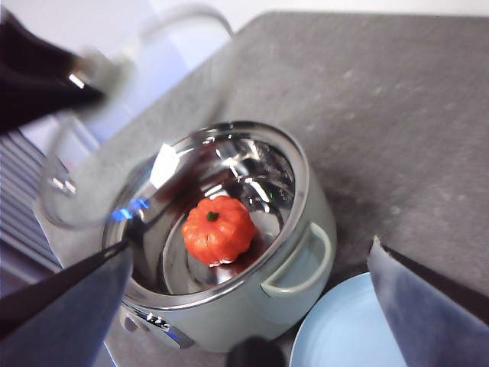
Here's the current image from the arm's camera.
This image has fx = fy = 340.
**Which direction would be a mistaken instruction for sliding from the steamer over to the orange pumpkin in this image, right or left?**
right

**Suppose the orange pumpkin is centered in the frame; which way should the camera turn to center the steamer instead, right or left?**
right

